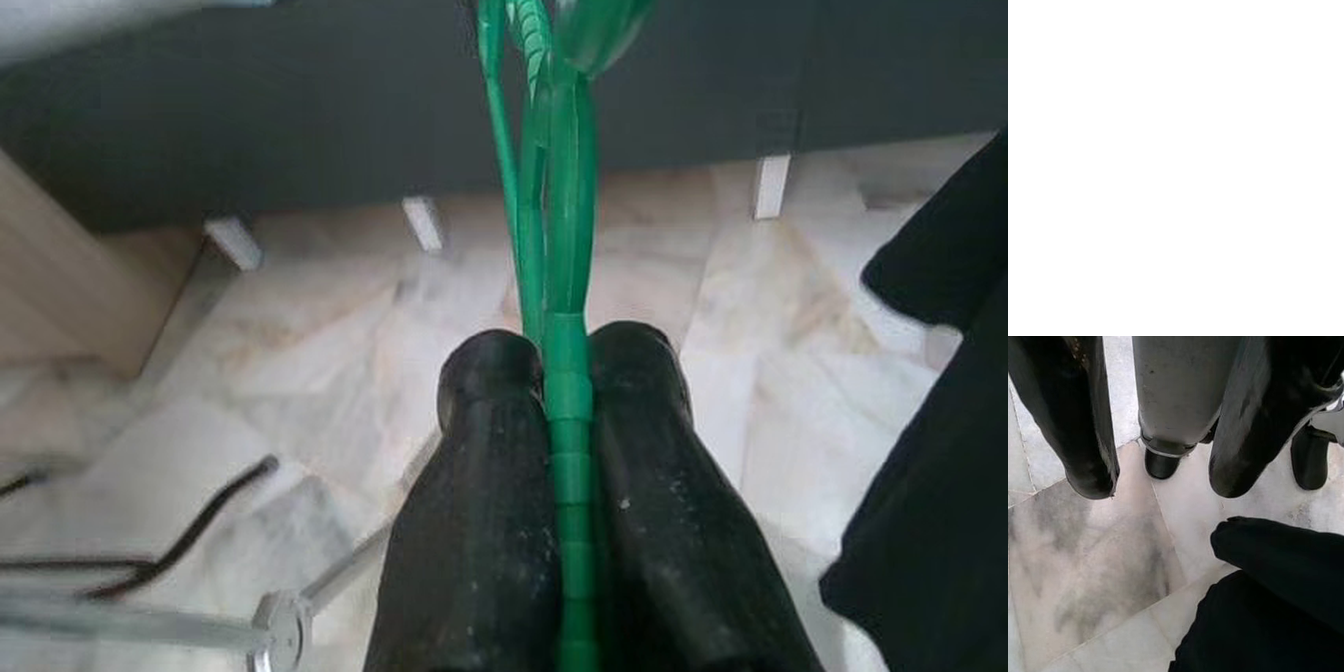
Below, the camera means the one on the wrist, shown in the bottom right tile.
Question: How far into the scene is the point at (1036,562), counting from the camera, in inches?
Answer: Around 23.3 in.

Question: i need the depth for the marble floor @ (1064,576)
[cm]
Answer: 59.7 cm.

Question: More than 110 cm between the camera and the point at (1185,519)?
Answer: no

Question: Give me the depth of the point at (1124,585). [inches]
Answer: Maybe 24.0 in.

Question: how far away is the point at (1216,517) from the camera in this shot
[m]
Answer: About 0.630 m.

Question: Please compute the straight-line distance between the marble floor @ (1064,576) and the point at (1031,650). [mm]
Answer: About 165 mm apart.

